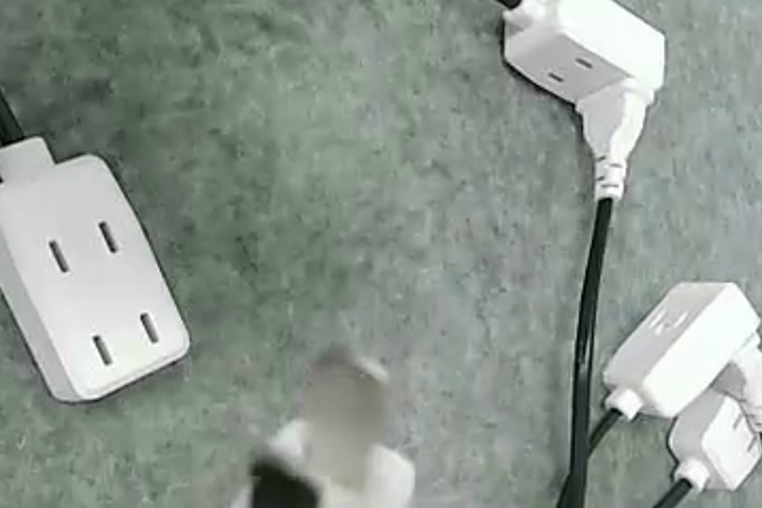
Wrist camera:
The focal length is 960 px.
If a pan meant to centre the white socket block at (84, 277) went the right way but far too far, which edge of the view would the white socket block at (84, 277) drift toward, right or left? Right
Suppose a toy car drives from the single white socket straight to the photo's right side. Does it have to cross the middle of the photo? No
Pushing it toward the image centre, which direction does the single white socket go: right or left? Left
